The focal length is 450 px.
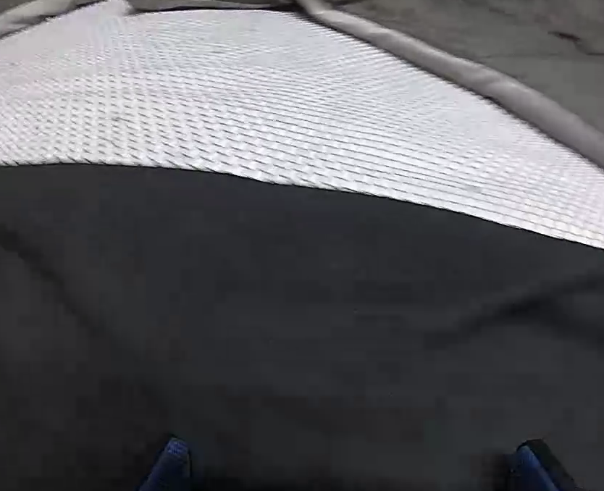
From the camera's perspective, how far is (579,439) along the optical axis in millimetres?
115

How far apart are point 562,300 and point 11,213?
0.807 feet

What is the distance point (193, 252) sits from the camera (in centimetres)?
17.1

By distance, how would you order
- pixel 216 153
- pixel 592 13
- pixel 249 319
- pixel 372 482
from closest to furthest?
pixel 372 482 → pixel 249 319 → pixel 216 153 → pixel 592 13

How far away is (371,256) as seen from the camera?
17.3 cm

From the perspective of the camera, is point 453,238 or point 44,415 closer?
point 44,415

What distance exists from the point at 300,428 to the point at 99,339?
0.245 ft

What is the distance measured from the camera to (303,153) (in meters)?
0.266

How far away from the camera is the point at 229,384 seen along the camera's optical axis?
0.426ft

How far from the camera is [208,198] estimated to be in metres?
0.196

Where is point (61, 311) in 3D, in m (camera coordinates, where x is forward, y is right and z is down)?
(0.145, -0.089, 0.020)

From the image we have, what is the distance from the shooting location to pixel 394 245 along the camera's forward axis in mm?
177

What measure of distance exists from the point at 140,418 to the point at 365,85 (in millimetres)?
330

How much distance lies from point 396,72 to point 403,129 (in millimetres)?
129

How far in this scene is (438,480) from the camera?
0.346 feet

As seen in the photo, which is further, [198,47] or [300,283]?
[198,47]

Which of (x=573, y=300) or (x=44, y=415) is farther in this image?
(x=573, y=300)

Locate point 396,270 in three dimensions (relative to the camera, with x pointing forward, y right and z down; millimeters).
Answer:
(167, 36, 9)

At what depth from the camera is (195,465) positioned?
10.9 centimetres

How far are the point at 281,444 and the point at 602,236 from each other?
283 mm

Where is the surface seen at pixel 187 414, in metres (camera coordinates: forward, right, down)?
(0.121, -0.035, 0.048)

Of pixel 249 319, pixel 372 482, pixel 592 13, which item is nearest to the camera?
pixel 372 482

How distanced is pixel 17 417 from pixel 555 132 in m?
0.468
